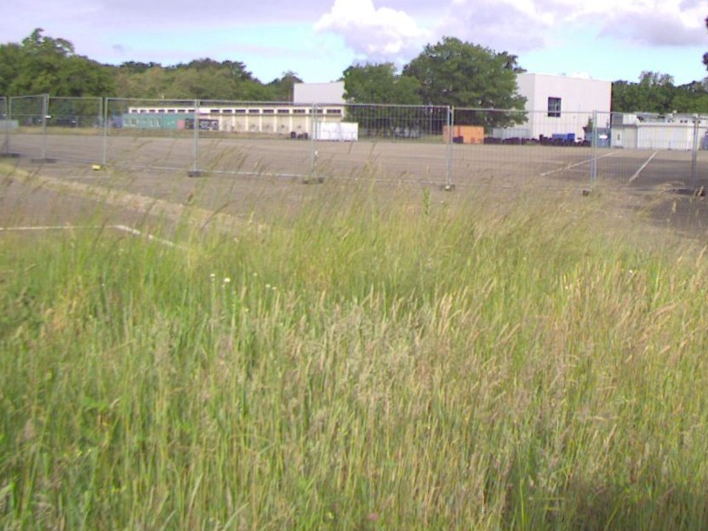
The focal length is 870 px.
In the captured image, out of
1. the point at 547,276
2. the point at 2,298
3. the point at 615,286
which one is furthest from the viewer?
the point at 615,286

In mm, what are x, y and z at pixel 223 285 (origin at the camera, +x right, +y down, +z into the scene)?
(-794, 107, 5552)

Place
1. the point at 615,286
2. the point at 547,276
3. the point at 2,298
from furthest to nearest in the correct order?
the point at 615,286 → the point at 547,276 → the point at 2,298

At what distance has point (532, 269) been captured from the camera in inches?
208

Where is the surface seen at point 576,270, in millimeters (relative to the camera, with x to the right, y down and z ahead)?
(1492, 32, 5702)

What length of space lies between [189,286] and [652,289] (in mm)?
3429

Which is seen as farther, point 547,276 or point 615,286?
point 615,286

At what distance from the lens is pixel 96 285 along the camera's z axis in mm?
5112

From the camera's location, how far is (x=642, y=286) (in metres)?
6.17

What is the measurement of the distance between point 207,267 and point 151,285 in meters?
0.97

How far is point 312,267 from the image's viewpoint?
5289 millimetres

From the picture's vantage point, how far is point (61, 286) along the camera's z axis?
15.3ft

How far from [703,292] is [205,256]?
3724 millimetres

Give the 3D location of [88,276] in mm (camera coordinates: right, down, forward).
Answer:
(-1544, 45, 5347)

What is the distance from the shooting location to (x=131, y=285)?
4888mm

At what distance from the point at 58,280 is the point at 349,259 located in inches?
65.4

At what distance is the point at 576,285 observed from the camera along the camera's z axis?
6.28 m

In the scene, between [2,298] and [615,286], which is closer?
[2,298]

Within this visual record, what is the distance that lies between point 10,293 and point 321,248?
1.66 metres

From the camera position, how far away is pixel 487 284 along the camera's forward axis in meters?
6.31

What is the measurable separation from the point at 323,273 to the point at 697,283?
2.58 meters

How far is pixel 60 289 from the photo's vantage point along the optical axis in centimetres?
470
